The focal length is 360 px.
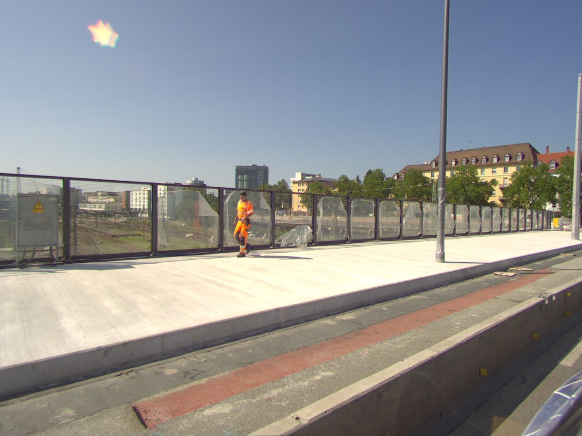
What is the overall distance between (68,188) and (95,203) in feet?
2.23

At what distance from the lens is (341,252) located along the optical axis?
1114 centimetres

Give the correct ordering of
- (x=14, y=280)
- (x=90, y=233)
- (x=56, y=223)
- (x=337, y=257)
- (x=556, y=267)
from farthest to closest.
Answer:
(x=556, y=267), (x=337, y=257), (x=90, y=233), (x=56, y=223), (x=14, y=280)

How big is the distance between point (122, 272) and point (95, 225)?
1980 millimetres

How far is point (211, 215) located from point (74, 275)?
169 inches

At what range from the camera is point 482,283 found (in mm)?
8733

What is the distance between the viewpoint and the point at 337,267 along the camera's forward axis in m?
8.52

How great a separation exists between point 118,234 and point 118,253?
433mm

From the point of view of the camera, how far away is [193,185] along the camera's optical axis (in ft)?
32.5

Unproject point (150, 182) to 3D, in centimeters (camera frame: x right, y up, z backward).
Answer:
(-358, 86, -907)

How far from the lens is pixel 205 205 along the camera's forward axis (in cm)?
1014

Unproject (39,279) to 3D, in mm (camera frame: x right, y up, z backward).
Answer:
(-4276, -1008, -5965)

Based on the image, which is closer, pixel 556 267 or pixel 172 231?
pixel 172 231

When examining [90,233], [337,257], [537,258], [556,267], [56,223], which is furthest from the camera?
[537,258]

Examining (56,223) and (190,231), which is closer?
(56,223)

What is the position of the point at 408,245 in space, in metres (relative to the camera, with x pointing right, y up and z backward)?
(4.49, -1.01, -14.10)

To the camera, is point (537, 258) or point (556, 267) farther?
point (537, 258)

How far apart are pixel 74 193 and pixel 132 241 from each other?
176cm

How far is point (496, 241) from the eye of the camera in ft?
57.4

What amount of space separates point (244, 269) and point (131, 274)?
2.27 m

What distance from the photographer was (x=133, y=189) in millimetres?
8856

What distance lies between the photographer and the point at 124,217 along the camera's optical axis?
857 centimetres

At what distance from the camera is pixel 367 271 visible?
8.27 meters
